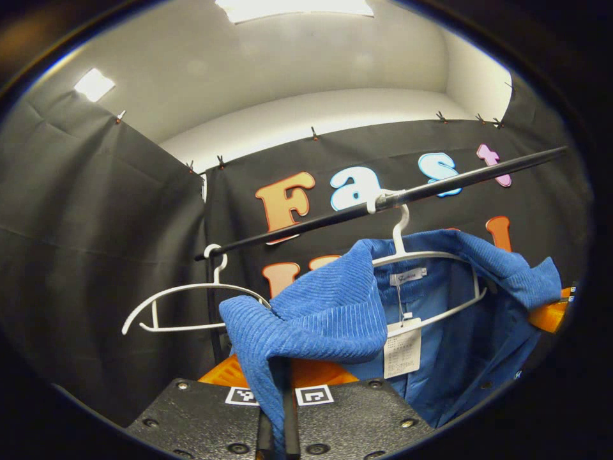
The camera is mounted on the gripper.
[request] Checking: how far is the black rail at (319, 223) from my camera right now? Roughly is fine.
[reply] Approximately 27 cm.
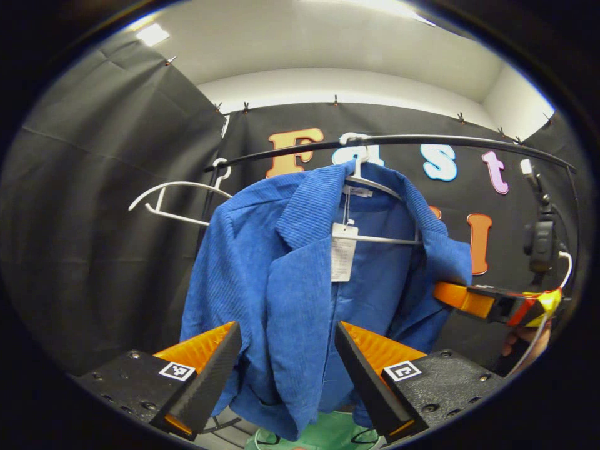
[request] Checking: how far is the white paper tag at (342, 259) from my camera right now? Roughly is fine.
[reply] Approximately 28 cm.
